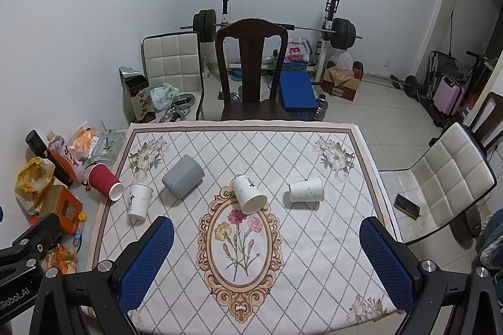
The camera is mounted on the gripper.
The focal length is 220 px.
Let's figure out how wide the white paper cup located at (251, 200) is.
2.3 inches
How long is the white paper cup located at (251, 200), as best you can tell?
4.2 inches
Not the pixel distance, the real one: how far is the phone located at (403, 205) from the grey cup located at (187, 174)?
40.1 inches
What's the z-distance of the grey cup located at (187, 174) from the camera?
22.9 inches
